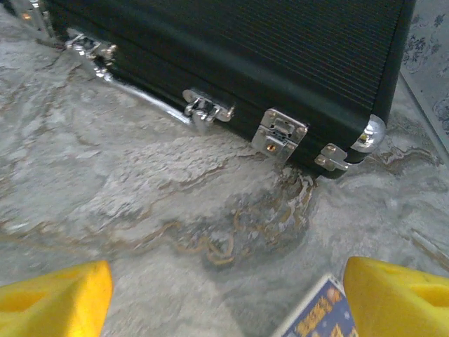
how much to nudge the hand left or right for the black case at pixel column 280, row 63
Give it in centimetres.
Estimate: 3.2 cm to the right.

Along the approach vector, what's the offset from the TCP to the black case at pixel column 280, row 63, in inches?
About 4.1 in.

